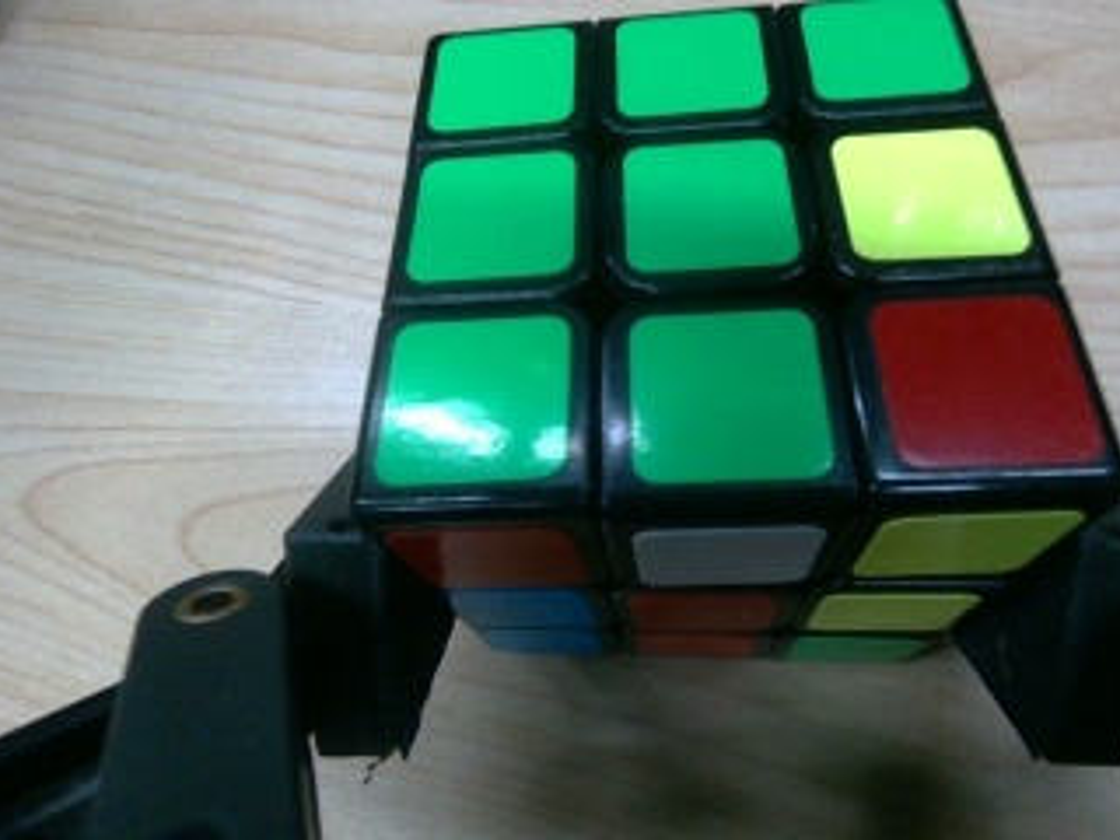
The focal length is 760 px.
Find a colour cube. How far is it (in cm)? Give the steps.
Location: (736, 446)
Endpoints: (379, 330), (1076, 330)
Size in the image = 1076 - 379 = 697 px
Physical size: about 5.4 cm
Depth = focal length * physical size / size in the image = 760 * 5.4 / 697 = 5.9 cm
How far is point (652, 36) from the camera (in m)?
0.075
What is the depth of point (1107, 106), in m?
0.142
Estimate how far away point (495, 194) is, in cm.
6.8
